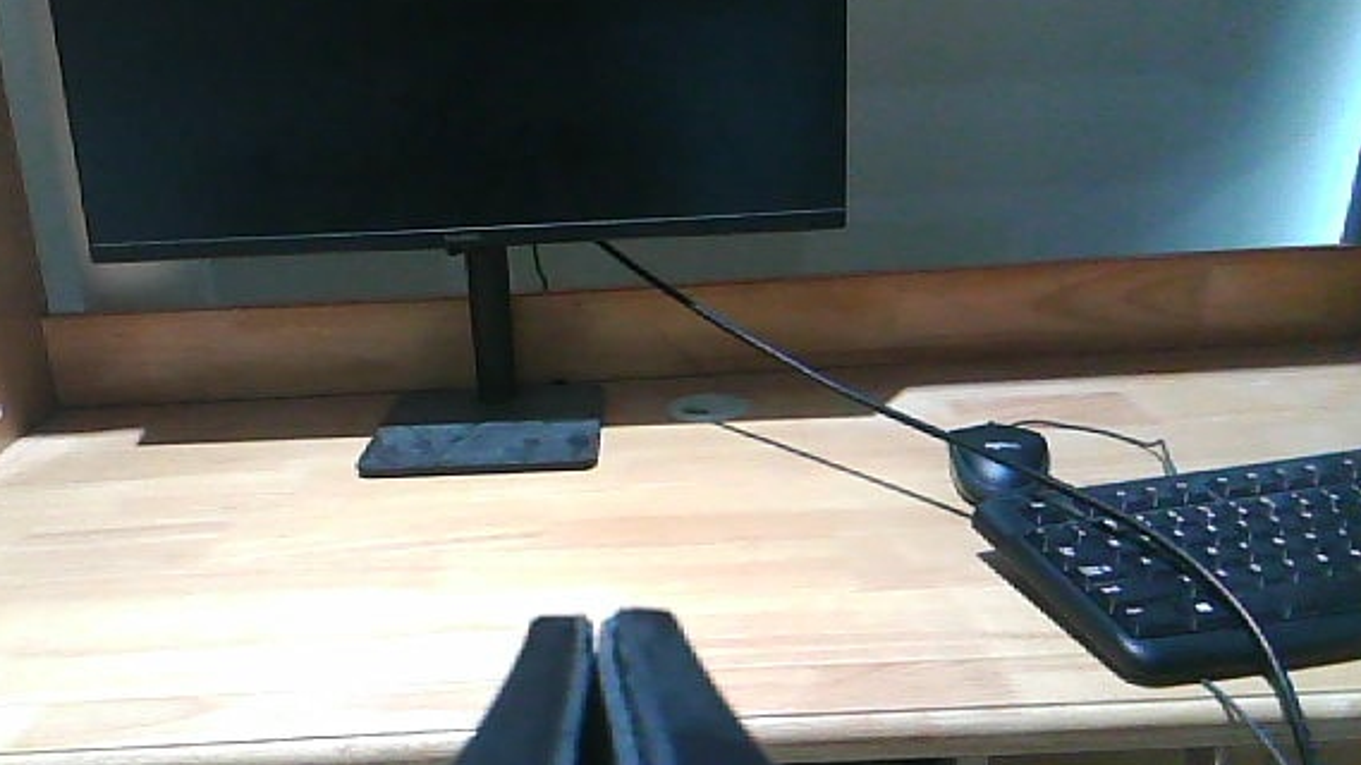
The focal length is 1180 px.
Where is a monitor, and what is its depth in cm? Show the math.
Position in the image: (431, 58)
Endpoints: (77, 172), (845, 172)
Span in the image = 845 - 77 = 768 px
Physical span ~ 52.7 cm
Depth = focal length * physical span / span in the image = 1180 * 52.7 / 768 = 81.0 cm
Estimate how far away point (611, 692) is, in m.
0.10
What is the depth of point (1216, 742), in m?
0.54
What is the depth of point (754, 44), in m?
0.80
